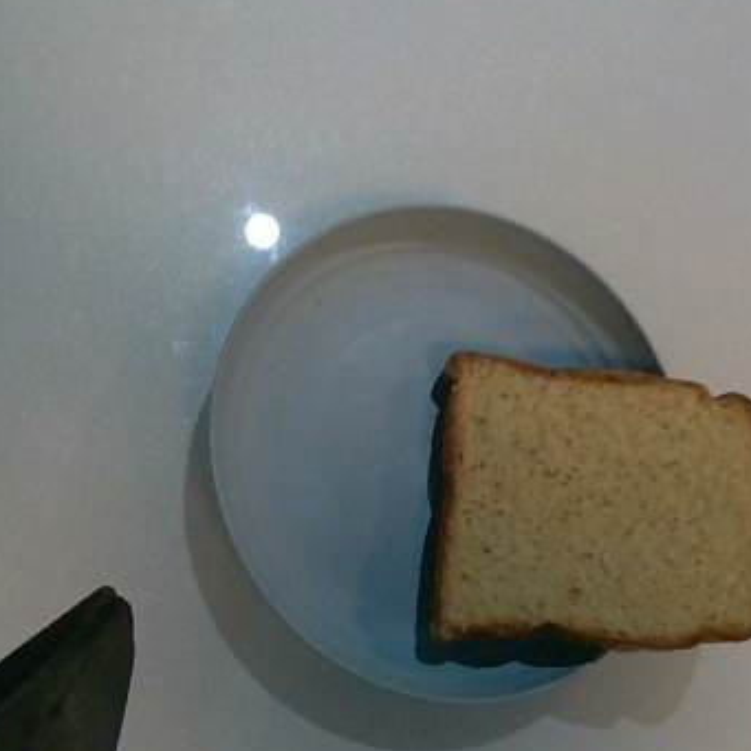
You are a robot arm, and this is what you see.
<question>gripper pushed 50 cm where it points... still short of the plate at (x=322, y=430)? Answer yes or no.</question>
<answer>no</answer>
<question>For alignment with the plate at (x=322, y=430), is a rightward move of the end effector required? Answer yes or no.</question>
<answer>no</answer>
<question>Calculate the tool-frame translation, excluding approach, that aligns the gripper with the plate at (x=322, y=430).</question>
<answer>4.2 cm left / 9.9 cm down</answer>
